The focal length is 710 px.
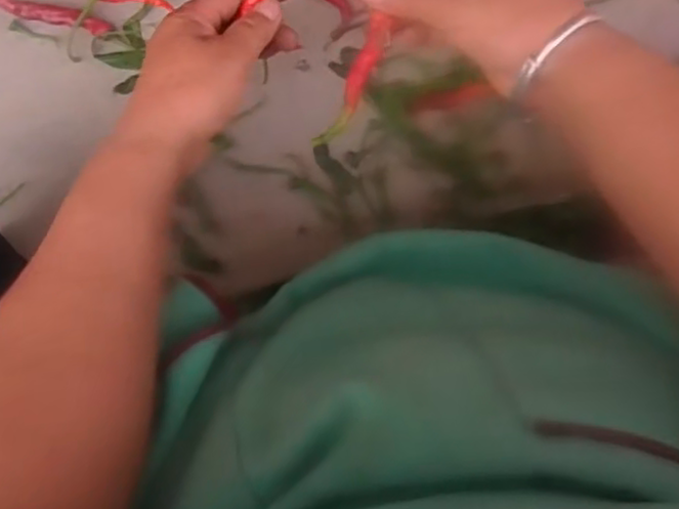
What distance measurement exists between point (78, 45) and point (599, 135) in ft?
1.140

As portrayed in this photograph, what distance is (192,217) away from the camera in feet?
1.689

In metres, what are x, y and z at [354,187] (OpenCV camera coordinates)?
(0.008, -0.050, 0.531)

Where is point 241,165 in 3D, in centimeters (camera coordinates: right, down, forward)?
(-7.1, -6.4, 50.0)

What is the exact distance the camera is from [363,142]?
52.5cm

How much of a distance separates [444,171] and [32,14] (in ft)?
1.061

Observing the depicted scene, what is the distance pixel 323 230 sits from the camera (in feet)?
1.745

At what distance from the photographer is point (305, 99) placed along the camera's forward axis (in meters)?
0.517

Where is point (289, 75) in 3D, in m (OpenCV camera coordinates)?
(-0.038, -0.133, 0.515)

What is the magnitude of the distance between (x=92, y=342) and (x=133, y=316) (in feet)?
0.081

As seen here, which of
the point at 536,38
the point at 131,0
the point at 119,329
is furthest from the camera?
the point at 131,0

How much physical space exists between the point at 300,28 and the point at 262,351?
26.2 cm

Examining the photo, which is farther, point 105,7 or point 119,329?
point 105,7

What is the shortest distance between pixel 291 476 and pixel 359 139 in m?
0.290

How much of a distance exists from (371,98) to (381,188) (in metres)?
0.067

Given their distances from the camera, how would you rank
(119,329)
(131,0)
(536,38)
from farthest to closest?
(131,0) > (536,38) > (119,329)

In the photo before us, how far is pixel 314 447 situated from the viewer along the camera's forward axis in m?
0.291

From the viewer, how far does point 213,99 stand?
341 mm

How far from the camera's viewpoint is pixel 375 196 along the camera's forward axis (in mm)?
535

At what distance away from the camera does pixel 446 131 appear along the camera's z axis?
0.529m

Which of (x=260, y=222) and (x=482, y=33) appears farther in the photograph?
(x=260, y=222)

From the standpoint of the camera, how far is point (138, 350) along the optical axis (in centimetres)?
31.1
